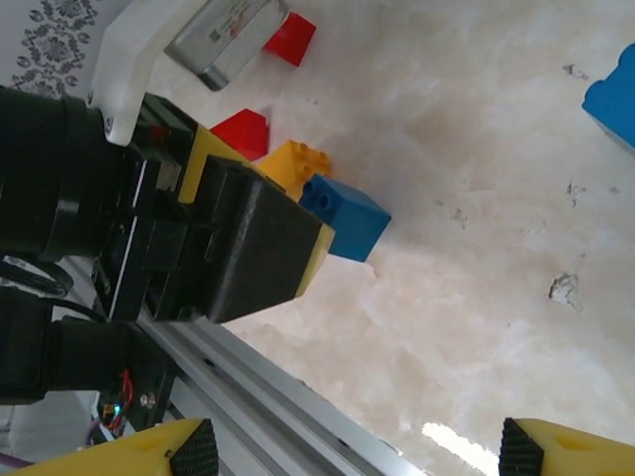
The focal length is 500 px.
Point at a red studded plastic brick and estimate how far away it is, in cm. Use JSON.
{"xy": [290, 40], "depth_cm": 35.3}
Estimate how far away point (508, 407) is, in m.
0.210
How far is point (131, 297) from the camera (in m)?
0.170
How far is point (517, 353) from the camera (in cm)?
21.2
